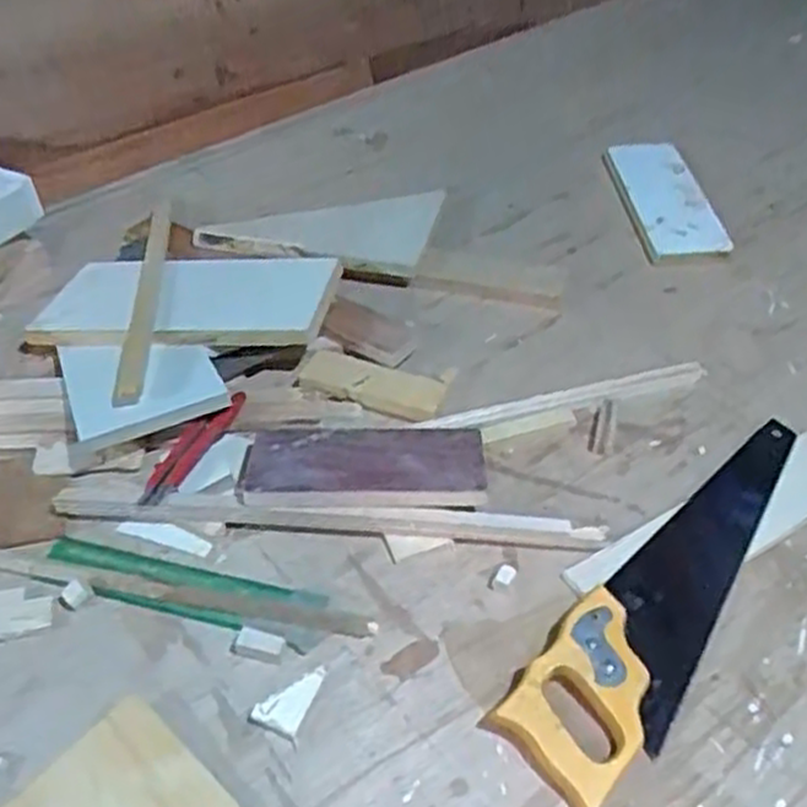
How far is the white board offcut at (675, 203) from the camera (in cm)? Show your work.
Opposite edges: (607, 149), (731, 251)
Physical size ~ 21.2 cm
Size in pixels = sqrt((731 - 607)**2 + (251 - 149)**2) = 161 px
Focal length ~ 840 px
Depth = focal length * physical size / size in pixels = 840 * 21.2 / 161 = 110.6 cm
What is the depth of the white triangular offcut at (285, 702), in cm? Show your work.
Opposite edges: (323, 666), (286, 738)
Physical size ~ 6.0 cm
Size in pixels = sqrt((323 - 286)**2 + (738 - 666)**2) = 81 px
Depth = focal length * physical size / size in pixels = 840 * 6.0 / 81 = 62.2 cm
